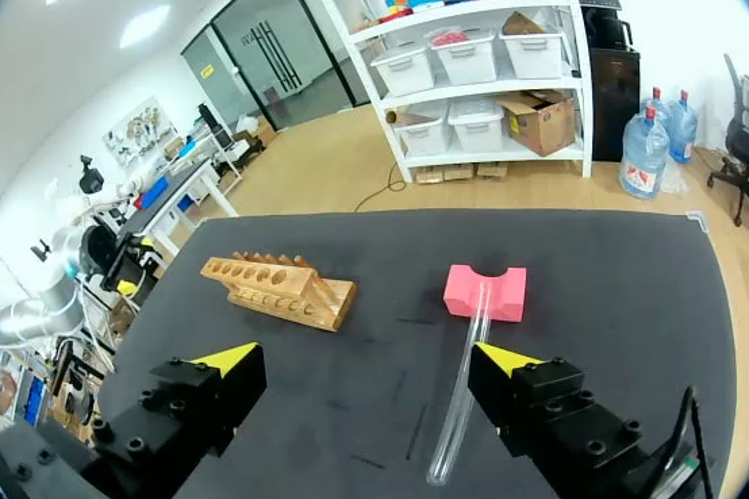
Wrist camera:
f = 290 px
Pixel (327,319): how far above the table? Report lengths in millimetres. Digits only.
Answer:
16
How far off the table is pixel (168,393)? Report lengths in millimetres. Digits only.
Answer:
237
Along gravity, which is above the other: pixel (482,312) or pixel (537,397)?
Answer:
pixel (537,397)
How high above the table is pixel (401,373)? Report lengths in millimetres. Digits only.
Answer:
0
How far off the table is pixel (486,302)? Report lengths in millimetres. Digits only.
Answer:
25
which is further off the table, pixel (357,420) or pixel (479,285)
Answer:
pixel (479,285)
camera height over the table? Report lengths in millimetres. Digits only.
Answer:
280
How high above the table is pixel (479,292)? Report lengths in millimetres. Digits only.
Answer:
27
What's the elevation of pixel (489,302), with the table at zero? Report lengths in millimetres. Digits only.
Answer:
26
